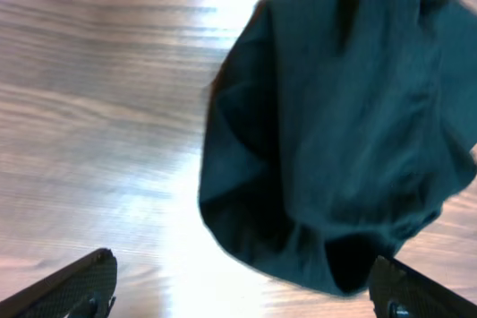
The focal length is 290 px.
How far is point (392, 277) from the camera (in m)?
0.08
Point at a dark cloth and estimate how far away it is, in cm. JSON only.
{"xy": [334, 142], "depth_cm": 16.4}
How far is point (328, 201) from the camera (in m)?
0.17
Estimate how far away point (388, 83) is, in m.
0.16
